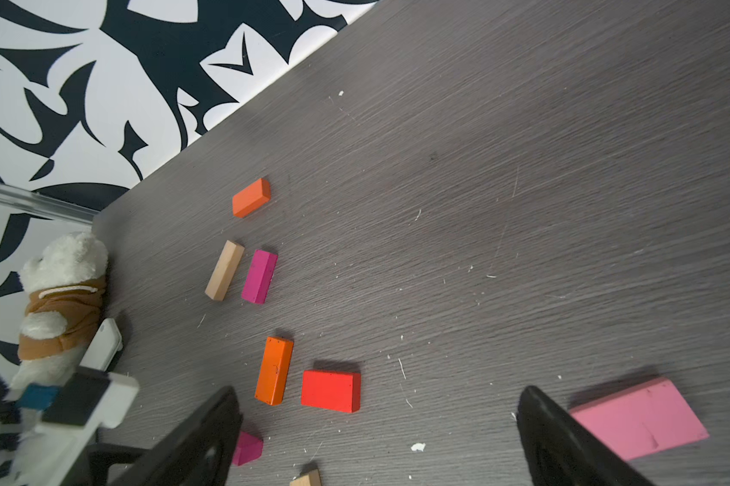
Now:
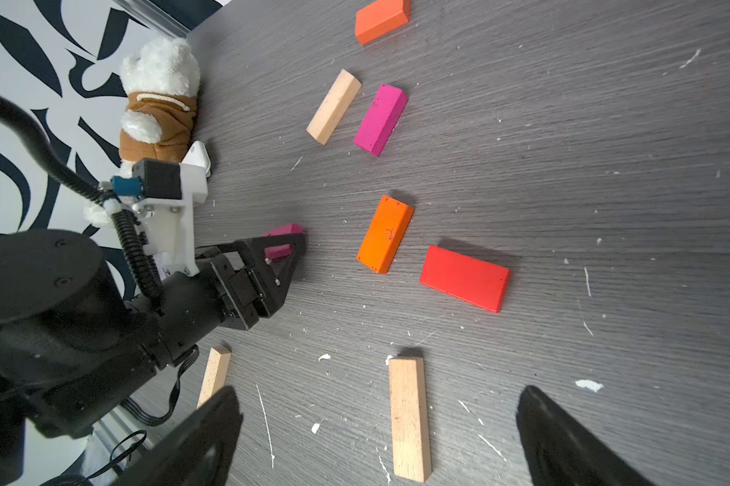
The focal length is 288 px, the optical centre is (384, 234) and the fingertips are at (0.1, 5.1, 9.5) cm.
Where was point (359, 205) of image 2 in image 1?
[254, 346]
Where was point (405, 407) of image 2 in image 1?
out of view
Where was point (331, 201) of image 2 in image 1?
[233, 348]
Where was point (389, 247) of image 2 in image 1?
[277, 380]
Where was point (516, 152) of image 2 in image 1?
[348, 284]
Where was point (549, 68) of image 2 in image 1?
[355, 226]
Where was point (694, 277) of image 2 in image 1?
[449, 349]
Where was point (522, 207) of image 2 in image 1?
[358, 323]
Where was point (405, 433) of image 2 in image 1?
out of view
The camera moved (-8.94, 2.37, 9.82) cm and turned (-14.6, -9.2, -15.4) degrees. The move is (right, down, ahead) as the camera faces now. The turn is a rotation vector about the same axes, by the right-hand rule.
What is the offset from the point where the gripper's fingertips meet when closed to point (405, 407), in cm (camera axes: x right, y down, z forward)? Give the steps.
In image 1: out of view, so can't triangulate
Estimated depth: about 21.4 cm
Right of the camera: about 1.6 cm
Down from the camera: about 12.0 cm
Offset = (right, down, depth) - fingertips = (1.6, 12.0, 21.4) - (0.1, 5.1, 9.5) = (1.5, 6.9, 11.9) cm
Between the fingers? no
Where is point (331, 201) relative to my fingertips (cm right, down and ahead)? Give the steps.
In image 1: (233, 348)
Lens distortion: small
Without the rotation = (233, 348) rotated by (14.6, 9.2, 15.4) degrees = (281, 233)
Disparity in x = 281 - 331 = -50 px
Pixels from centre = 281 - 384 = -103 px
Depth = (focal length * move right - pixels from centre * move ahead) / disparity = (288 * (-8.94) - (-103) * 9.82) / (-50) = (-2574.72 - (-1011.46)) / (-50) = -1563.26 / (-50) = 31.3 cm
Right of the camera: about -5.6 cm
Down from the camera: about -3.4 cm
Offset = (right, down, depth) - fingertips = (-5.6, -3.4, 31.3) - (0.1, 5.1, 9.5) = (-5.7, -8.5, 21.8) cm
Between the fingers? no
